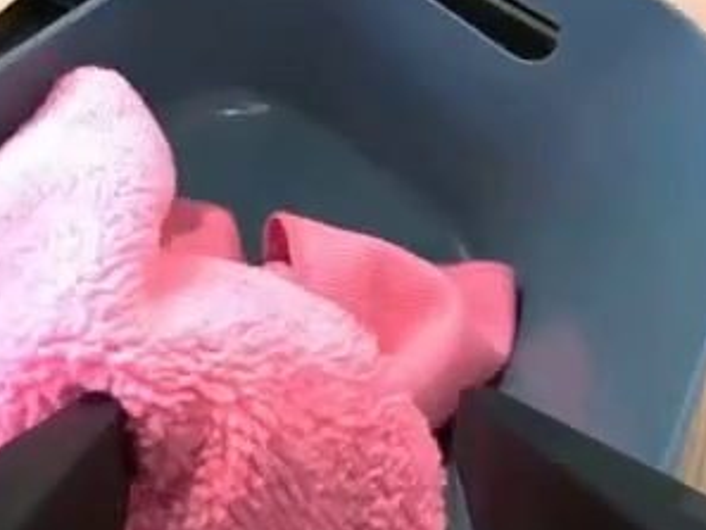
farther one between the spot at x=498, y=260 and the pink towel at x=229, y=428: the spot at x=498, y=260
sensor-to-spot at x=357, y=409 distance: 11 cm
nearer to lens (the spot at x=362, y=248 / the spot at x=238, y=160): the spot at x=362, y=248
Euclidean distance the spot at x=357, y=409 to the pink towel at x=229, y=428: 2 cm
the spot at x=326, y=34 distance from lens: 28 cm
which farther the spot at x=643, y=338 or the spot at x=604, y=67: the spot at x=604, y=67
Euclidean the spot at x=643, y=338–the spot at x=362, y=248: 8 cm
